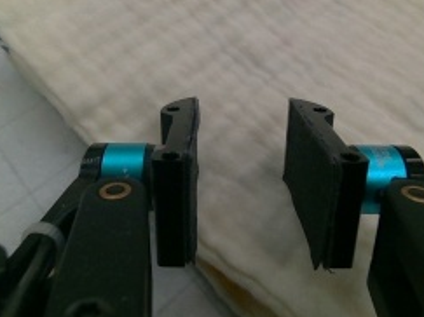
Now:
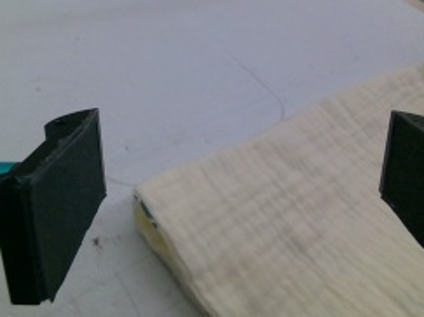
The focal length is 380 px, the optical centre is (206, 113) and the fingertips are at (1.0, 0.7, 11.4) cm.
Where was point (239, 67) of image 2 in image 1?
out of view
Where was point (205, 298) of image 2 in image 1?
[98, 141]
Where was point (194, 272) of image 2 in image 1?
[77, 108]
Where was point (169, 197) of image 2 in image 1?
[30, 8]
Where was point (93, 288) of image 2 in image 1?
out of view
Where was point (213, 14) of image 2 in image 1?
out of view
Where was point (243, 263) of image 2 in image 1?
[160, 90]
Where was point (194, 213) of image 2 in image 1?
[77, 28]
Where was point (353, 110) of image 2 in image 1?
out of view
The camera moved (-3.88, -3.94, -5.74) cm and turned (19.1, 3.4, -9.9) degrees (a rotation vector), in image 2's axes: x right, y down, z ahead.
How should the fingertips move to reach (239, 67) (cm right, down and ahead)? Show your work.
In image 1: out of view, so can't triangulate
Depth ≈ 30.1 cm
Right of the camera = (x - centre x) × depth / focal length = (239 - 206) × 30.1 / 380 = 2.6 cm
Down from the camera = (y - centre y) × depth / focal length = (67 - 113) × 30.1 / 380 = -3.6 cm
From the fingertips = (right, down, depth) - fingertips = (2.6, -3.6, 30.1) - (1.0, 0.7, 11.4) = (1.6, -4.3, 18.7) cm
Would closing now pinch that exact spot? no
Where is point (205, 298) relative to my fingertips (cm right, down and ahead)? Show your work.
In image 1: (98, 141)
Lens distortion: small
With the camera's turn undone = (98, 141) rotated by (-19.1, -3.4, 9.9) degrees = (48, 254)
Parallax in x = 48 - 205 = -157 px
Pixels from centre = 48 - 206 = -158 px
Depth = (focal length × move right - pixels from centre × move ahead) / parallax = (380 × (-3.88) - (-158) × (-5.74)) / (-157) = (-1474.4 - 906.92) / (-157) = -2381.32 / (-157) = 15.2 cm
Right of the camera = (x - centre x) × depth / focal length = (205 - 206) × 15.2 / 380 = 0.0 cm
Down from the camera = (y - centre y) × depth / focal length = (298 - 113) × 15.2 / 380 = 7.4 cm
From the fingertips = (right, down, depth) - fingertips = (0.0, 7.4, 15.2) - (1.0, 0.7, 11.4) = (-1.0, 6.7, 3.8) cm
Would closing now pinch that exact spot? no
